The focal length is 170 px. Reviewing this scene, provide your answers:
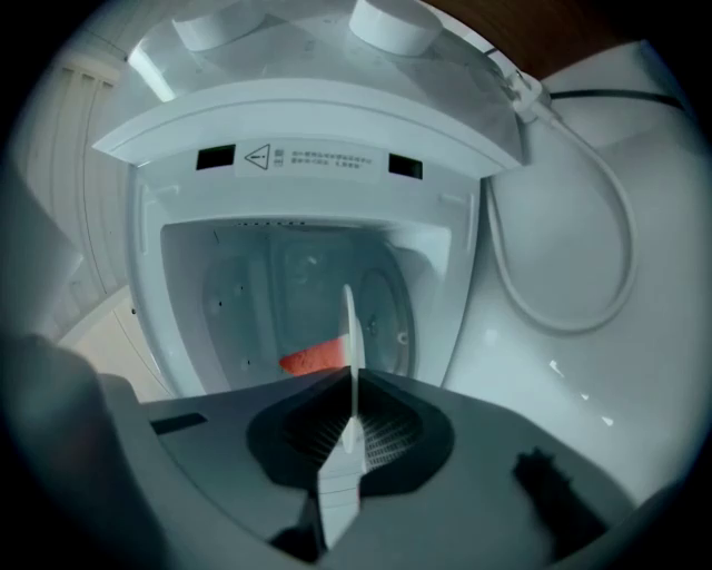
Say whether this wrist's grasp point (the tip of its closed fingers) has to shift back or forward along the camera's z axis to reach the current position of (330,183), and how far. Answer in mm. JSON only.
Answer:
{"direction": "back", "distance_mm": 29}

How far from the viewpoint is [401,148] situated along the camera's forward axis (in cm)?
7.5

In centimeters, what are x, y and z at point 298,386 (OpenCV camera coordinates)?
(-3.0, 5.1, 7.4)

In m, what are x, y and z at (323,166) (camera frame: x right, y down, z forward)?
(-0.018, -0.059, 0.073)

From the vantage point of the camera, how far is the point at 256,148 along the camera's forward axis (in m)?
0.061

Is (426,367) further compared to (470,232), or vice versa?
(426,367)

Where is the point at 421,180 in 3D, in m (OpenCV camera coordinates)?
(0.037, -0.062, 0.087)

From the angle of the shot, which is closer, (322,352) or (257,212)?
(257,212)

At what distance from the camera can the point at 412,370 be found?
0.150m

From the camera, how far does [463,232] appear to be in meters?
0.106

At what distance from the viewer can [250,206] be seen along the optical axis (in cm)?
7.1

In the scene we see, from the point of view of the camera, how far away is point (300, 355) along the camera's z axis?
13.8 centimetres

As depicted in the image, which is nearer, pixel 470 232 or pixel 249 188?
pixel 249 188

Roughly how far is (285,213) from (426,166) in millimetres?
85

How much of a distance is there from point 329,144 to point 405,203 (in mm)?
52

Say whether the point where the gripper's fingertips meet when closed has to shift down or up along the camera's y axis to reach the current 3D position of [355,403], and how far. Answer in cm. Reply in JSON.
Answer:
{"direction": "down", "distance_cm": 2.4}

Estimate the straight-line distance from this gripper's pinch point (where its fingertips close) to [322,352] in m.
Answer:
0.037

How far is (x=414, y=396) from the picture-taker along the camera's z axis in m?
0.070

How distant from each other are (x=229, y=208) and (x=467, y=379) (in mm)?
228

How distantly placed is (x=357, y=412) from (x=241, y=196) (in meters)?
0.143

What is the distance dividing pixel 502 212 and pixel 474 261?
0.048m

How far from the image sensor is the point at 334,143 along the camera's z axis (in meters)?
0.069

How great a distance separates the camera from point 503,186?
9.4 cm

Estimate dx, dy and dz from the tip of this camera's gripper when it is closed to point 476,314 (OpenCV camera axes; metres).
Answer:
(0.115, -0.026, 0.027)

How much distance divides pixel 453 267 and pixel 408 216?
5.2 centimetres
